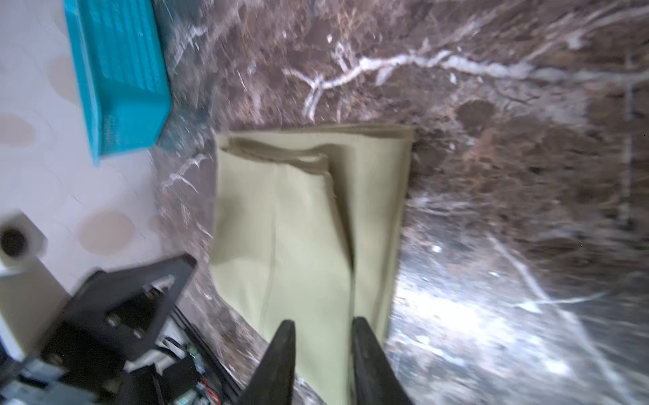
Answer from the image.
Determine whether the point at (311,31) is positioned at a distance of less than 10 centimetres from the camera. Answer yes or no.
No.
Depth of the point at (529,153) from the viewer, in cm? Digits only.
10.3
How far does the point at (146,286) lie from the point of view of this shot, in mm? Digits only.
180
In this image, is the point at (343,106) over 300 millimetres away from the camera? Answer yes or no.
No.
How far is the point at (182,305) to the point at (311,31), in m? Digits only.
0.605
